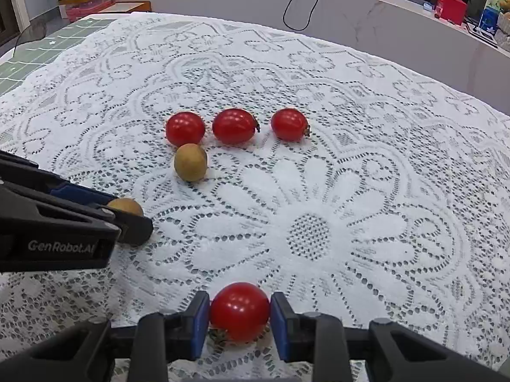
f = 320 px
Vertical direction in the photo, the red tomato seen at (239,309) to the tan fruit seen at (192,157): up.
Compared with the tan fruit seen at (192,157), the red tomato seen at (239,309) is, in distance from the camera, closer.
